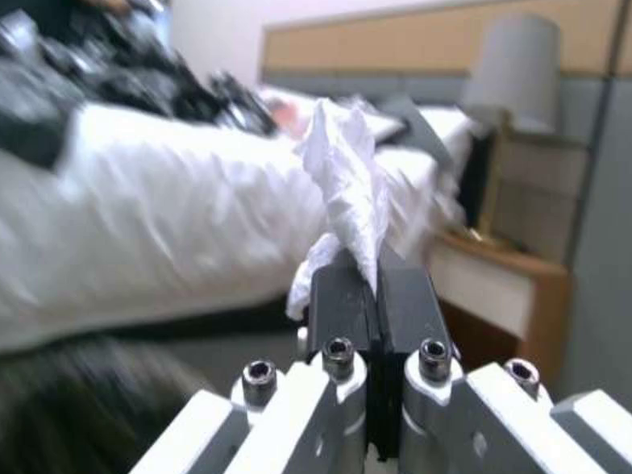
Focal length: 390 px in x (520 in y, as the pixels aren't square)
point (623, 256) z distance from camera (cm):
113
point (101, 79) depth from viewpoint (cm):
103
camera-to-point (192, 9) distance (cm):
333
